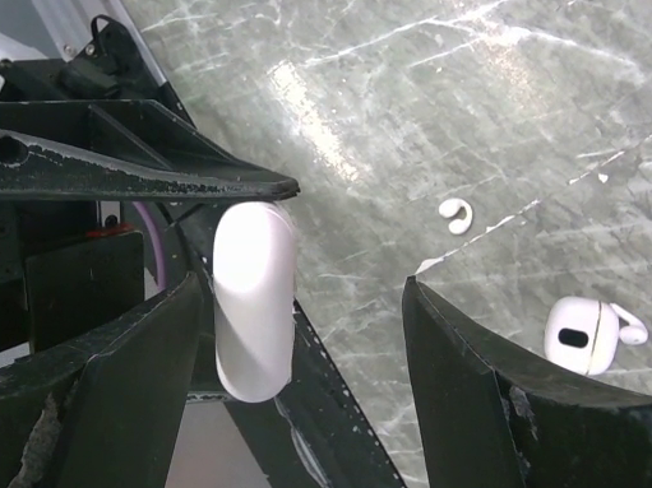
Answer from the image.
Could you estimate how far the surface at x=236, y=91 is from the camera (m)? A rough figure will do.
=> 0.45 m from the camera.
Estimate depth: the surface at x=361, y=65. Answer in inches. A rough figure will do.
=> Around 16 in.
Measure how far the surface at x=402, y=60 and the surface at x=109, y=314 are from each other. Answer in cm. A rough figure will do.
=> They're about 30 cm apart.
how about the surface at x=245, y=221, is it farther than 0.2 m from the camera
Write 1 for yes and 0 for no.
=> 0
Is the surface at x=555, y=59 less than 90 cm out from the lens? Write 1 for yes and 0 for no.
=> 1
